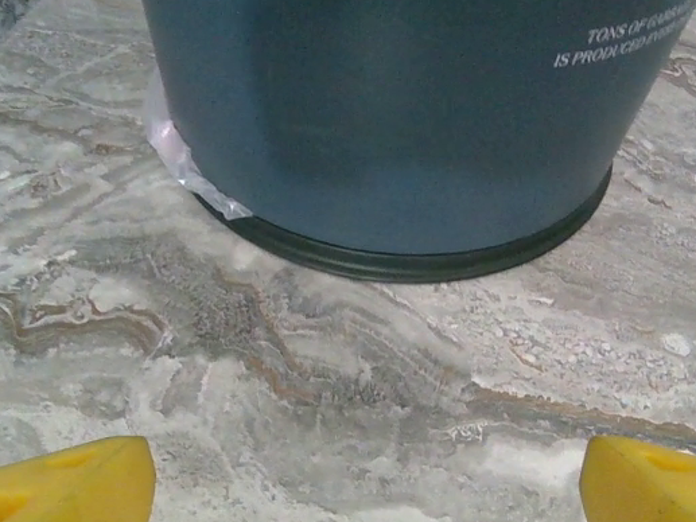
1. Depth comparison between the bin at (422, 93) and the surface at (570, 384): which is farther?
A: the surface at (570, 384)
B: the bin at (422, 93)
A
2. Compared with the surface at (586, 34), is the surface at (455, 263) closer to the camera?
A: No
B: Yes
A
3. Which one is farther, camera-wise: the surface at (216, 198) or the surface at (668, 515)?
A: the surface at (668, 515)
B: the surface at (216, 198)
B
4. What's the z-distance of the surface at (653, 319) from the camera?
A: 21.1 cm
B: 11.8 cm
A
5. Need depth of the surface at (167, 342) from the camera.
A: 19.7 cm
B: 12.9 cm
A
